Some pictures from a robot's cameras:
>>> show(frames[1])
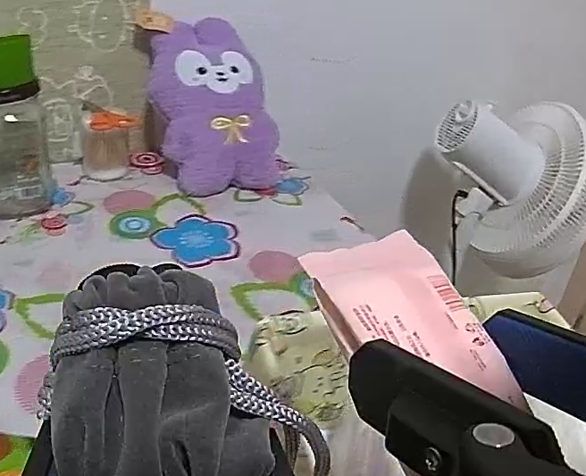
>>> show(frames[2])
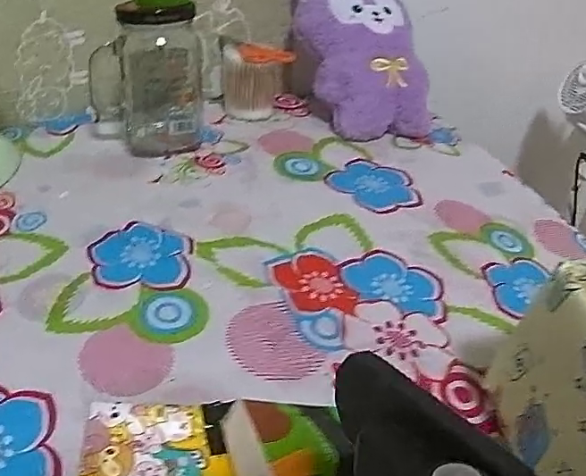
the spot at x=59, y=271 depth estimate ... 34.7 cm
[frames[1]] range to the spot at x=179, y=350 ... 10.4 cm
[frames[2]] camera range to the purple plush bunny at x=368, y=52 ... 54.0 cm
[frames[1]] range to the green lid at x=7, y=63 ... 44.9 cm
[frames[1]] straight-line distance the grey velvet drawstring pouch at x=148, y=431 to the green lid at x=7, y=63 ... 47.5 cm
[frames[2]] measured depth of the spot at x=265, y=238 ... 39.8 cm
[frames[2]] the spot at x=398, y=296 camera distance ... 35.9 cm
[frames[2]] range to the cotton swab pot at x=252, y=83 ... 55.8 cm
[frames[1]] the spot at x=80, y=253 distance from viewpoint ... 47.3 cm
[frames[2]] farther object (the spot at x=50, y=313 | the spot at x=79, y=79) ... The spot at x=79, y=79
